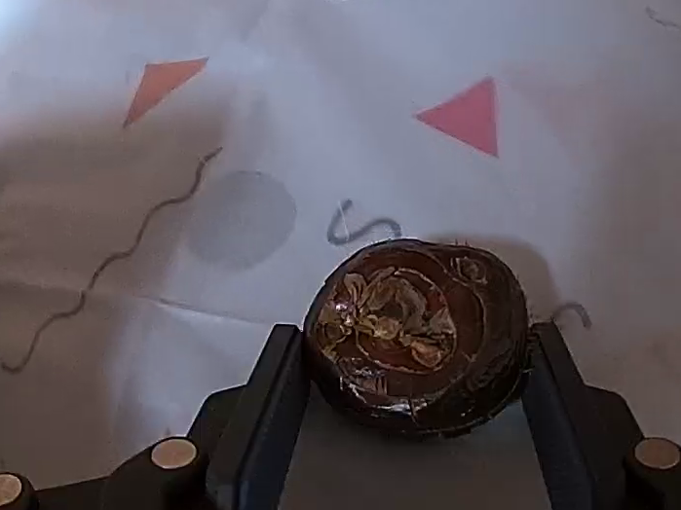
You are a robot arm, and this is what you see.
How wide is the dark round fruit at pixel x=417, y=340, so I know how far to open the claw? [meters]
0.043 m

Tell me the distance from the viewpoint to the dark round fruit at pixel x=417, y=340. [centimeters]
10.6 cm

